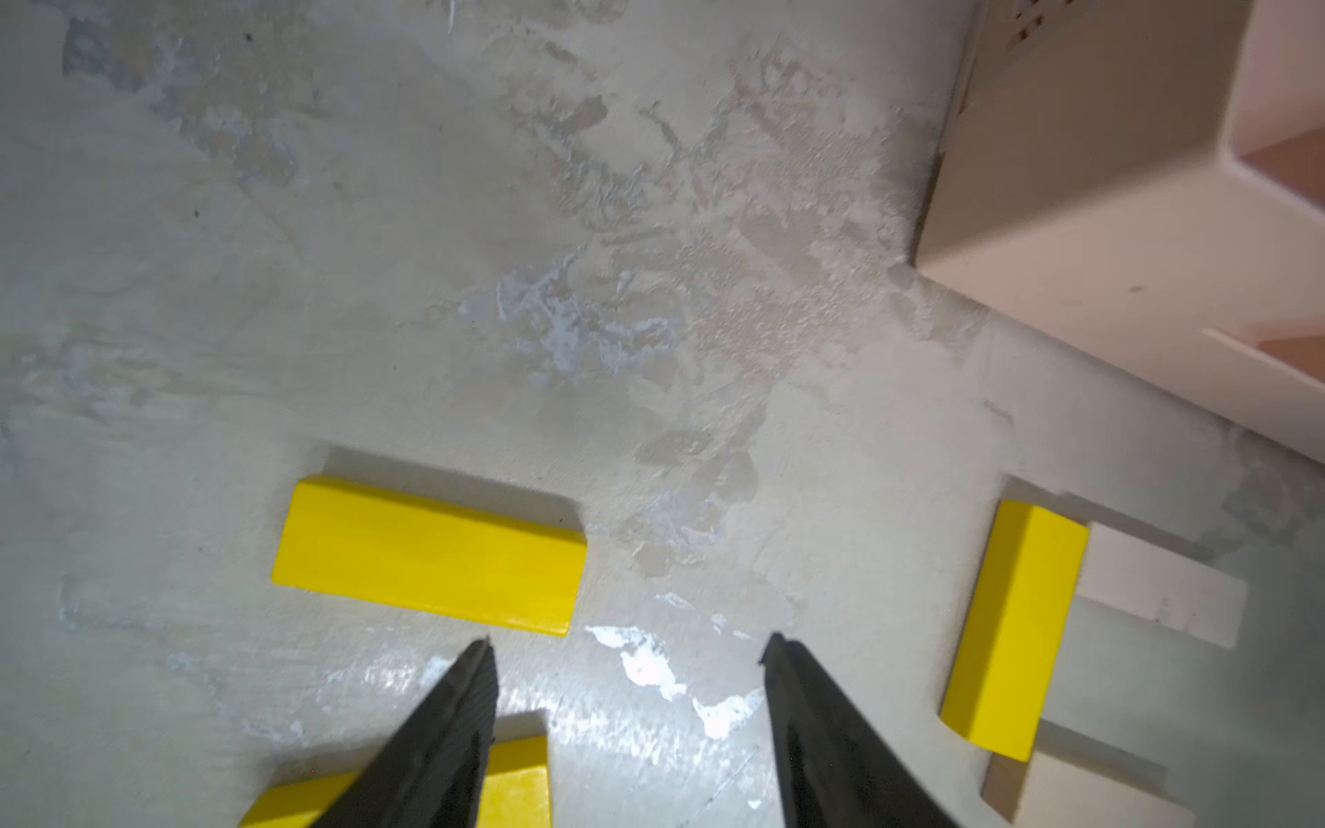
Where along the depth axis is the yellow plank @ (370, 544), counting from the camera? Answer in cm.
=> 14.3 centimetres
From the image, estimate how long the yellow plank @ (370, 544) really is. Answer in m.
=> 0.089 metres
